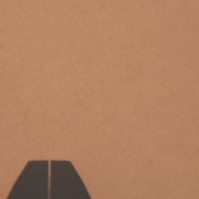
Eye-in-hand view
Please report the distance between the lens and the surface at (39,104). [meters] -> 0.151 meters
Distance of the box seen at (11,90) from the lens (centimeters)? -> 15.2 centimeters
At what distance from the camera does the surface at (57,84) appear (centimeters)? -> 15.5 centimeters
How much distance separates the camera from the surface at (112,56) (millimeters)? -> 163 millimeters
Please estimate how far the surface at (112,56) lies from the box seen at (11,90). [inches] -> 2.0 inches
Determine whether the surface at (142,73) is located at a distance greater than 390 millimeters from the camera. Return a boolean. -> false
